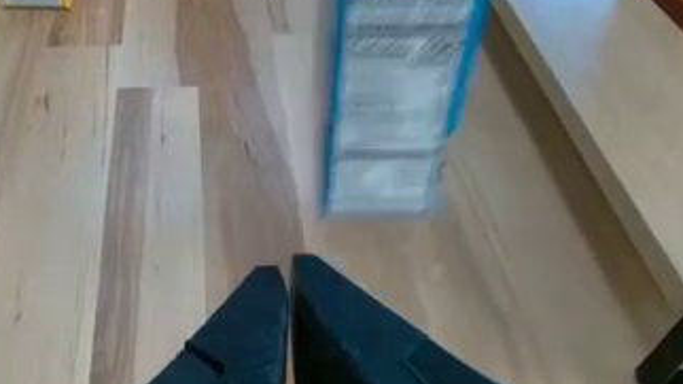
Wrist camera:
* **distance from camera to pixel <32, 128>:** 0.330 m
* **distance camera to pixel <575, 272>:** 0.316 m
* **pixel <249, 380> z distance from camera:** 0.066 m
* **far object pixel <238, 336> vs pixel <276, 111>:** pixel <276, 111>
